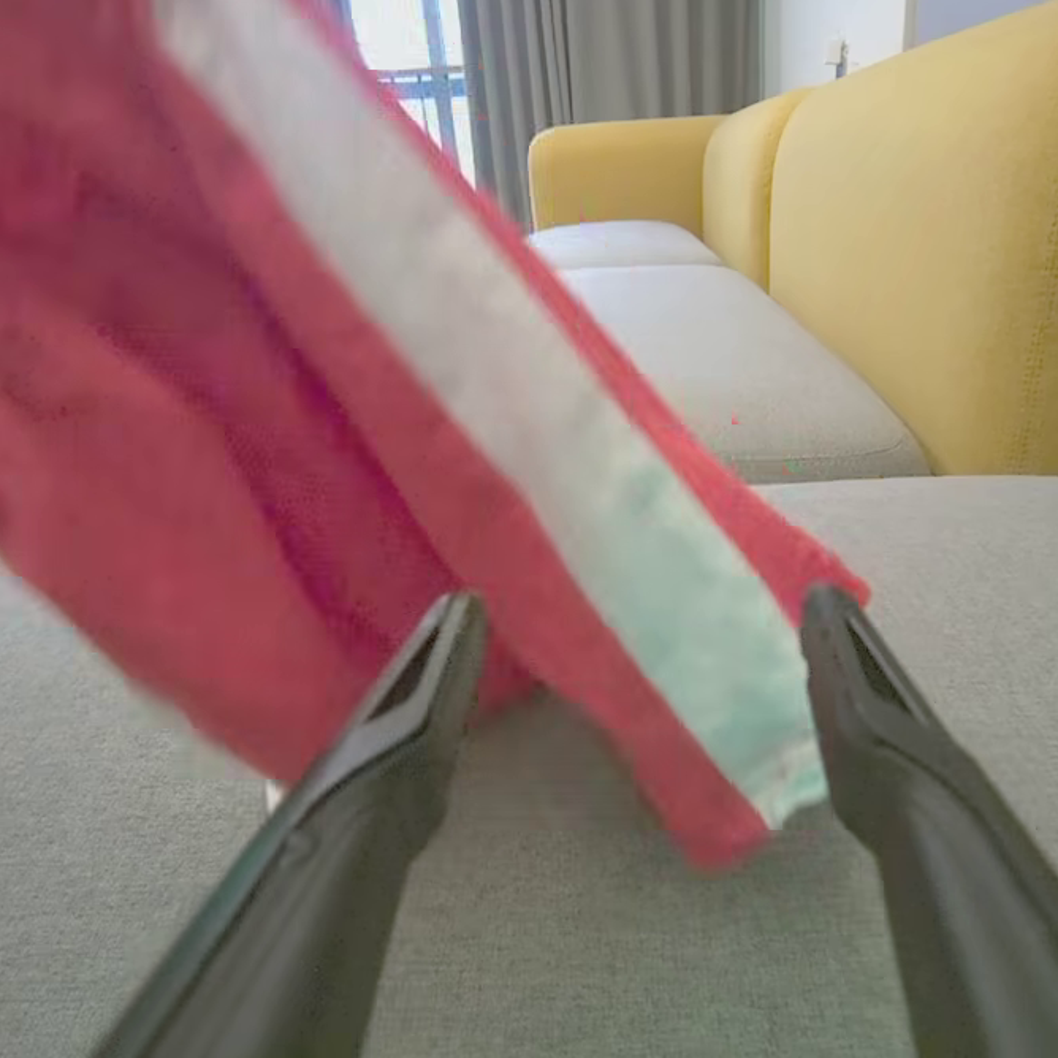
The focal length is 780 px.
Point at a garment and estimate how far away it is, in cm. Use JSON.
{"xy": [274, 406], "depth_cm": 18.9}
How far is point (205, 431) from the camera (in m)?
0.183
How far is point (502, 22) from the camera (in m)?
3.223
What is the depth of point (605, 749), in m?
0.270
